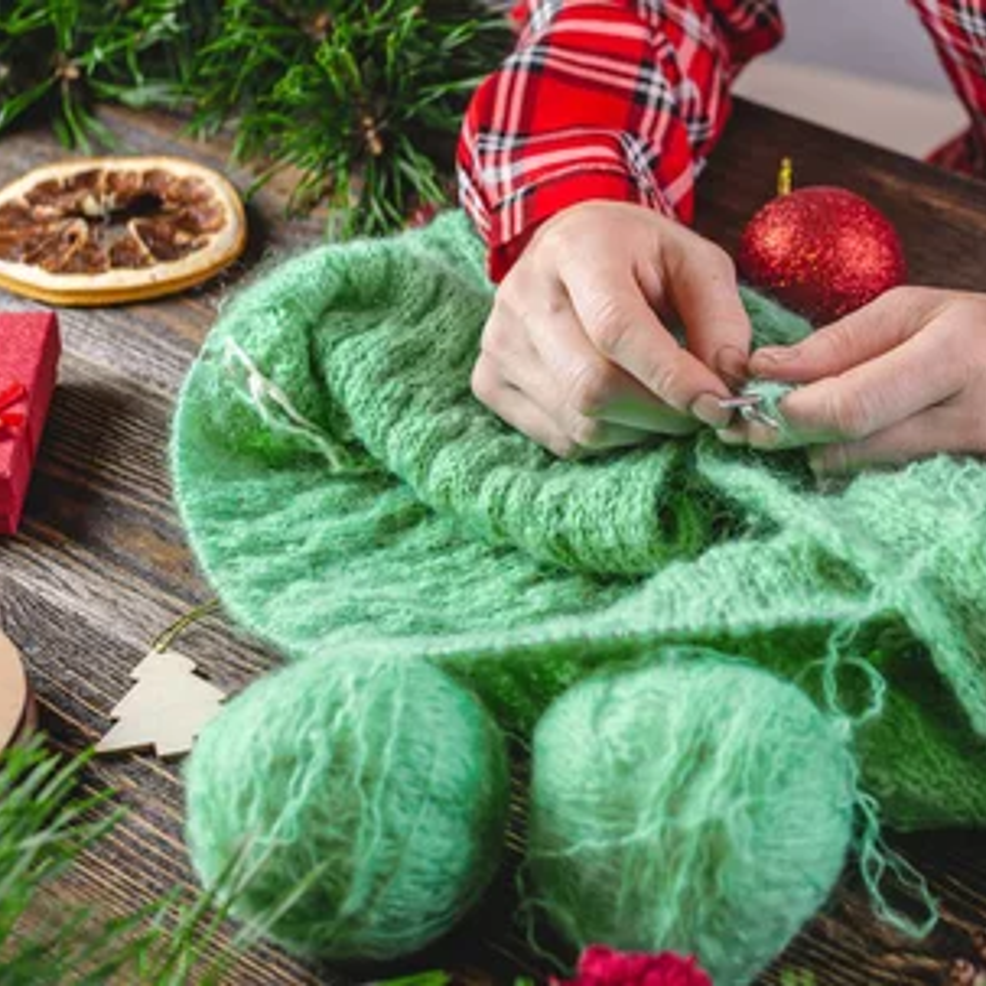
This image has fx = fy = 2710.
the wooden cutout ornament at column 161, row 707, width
~1.5 inches
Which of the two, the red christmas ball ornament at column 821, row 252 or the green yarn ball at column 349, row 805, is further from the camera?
the red christmas ball ornament
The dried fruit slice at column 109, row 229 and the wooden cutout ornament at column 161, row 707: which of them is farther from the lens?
the dried fruit slice
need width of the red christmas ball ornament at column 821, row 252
~2.3 inches
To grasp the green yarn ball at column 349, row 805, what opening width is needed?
~3.4 inches
